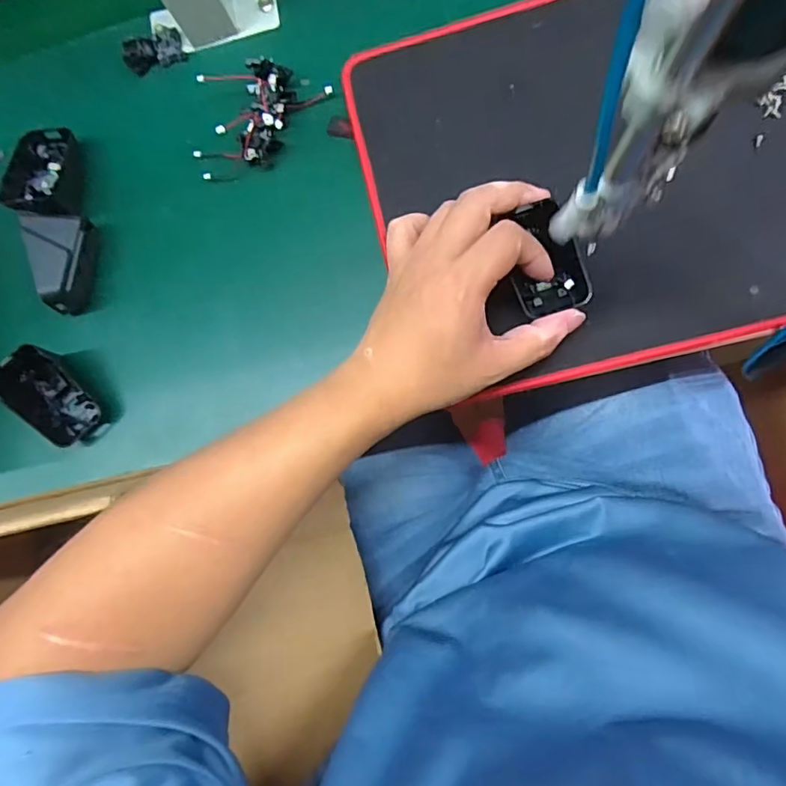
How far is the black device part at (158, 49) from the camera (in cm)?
41.9
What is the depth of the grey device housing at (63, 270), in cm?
39.6
